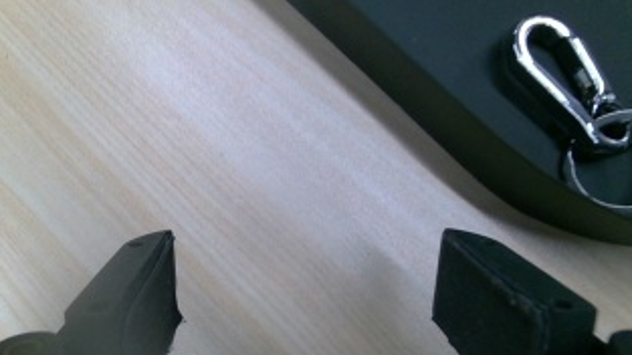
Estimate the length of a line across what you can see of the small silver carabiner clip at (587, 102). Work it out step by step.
Actual size ≈ 4.8 cm
Endpoints: (520, 25), (627, 148)
Apparent size = √((627 − 520)² + (148 − 25)²) = 163 px
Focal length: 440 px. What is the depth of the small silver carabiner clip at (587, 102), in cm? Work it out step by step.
Distance = focal length × actual size ÷ apparent size = 440 × 4.8 ÷ 163 = 13.0 cm
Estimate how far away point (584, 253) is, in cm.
13.2
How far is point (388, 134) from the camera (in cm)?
13.9
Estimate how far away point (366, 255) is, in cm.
13.8
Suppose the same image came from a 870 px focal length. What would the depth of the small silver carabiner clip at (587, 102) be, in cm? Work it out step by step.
Distance = focal length × actual size ÷ apparent size = 870 × 4.8 ÷ 163 = 25.6 cm
